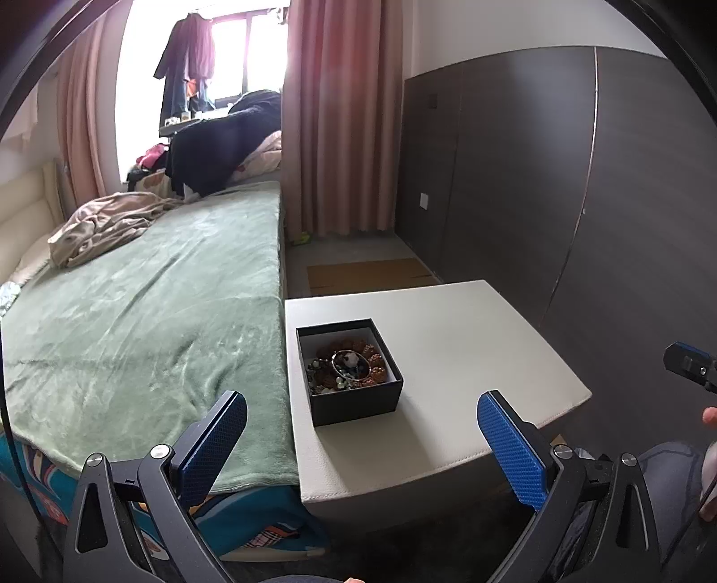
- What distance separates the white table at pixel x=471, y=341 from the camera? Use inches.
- 17.1 inches
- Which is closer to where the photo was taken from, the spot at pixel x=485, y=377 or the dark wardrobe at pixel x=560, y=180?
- the spot at pixel x=485, y=377
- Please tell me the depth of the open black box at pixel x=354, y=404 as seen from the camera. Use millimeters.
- 293 millimeters
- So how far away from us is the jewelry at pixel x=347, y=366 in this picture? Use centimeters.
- 35.3 centimeters
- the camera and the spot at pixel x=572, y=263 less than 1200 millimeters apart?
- yes
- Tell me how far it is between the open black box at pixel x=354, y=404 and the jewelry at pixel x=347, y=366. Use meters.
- 0.068 meters
